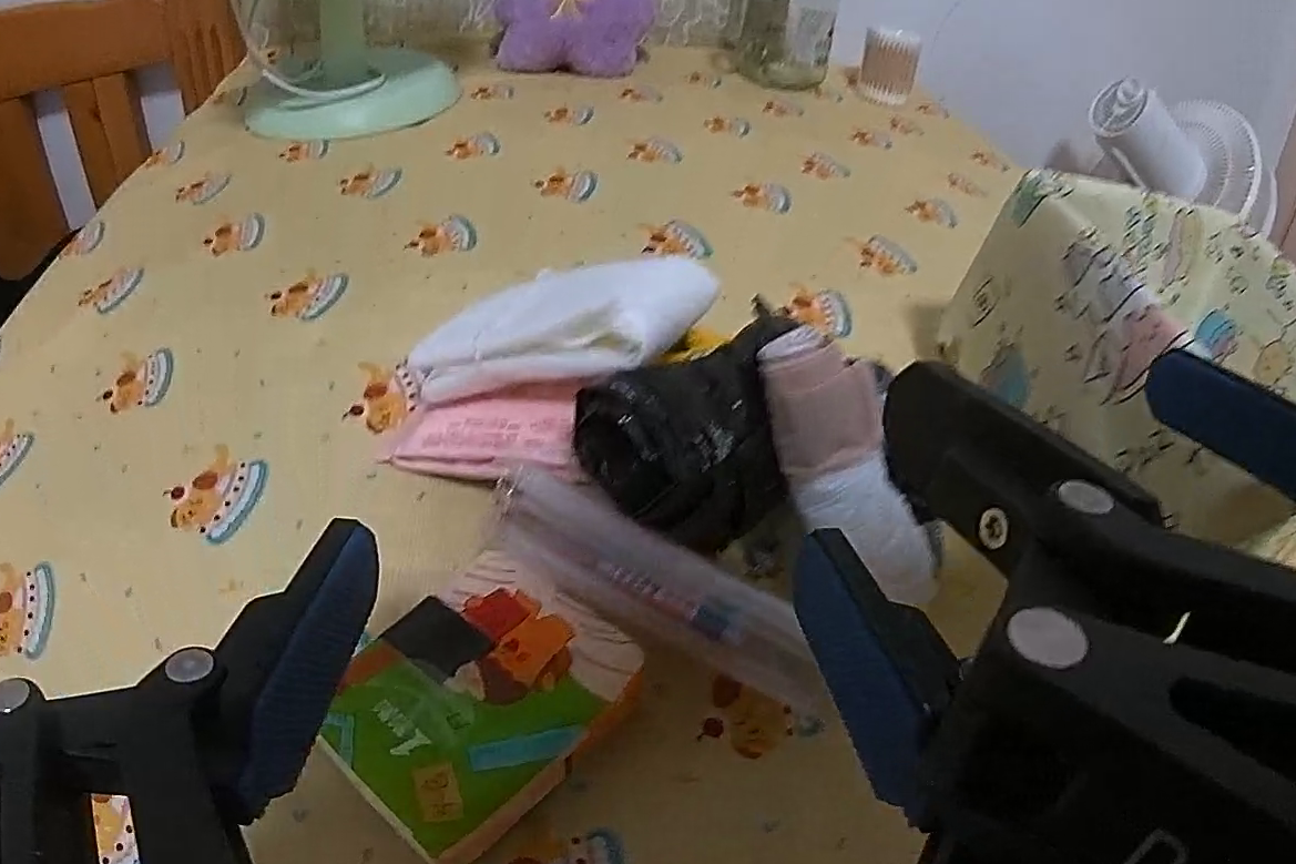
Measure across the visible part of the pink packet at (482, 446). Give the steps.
Actual span ~ 2.7 cm
Edges: (480, 396), (485, 480)
Apparent span = sqrt((485 - 480)**2 + (480 - 396)**2) = 84 px
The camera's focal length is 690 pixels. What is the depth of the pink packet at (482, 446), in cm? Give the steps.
Distance = focal length * actual span / apparent span = 690 * 2.7 / 84 = 22.2 cm
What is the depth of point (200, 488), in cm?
21.0
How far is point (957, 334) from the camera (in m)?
0.257
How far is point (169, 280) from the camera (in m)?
0.302
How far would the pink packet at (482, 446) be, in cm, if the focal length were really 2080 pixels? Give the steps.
Distance = focal length * actual span / apparent span = 2080 * 2.7 / 84 = 66.9 cm
